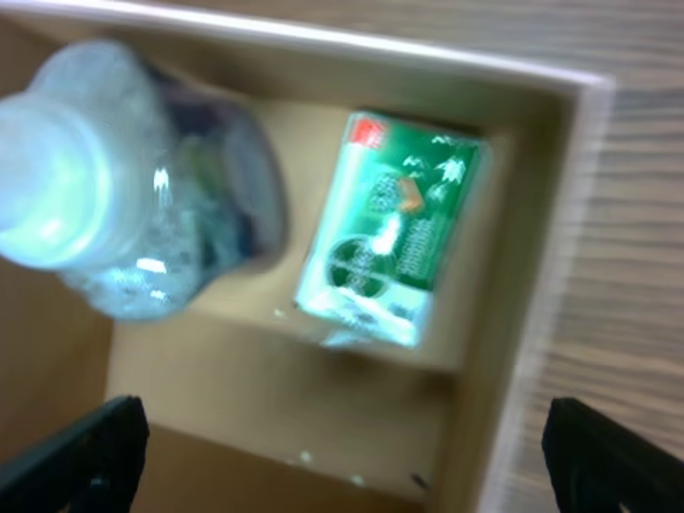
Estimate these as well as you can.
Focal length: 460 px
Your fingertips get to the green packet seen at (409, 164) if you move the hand 0.03 m to the right, 0.03 m up and 0.11 m forward.
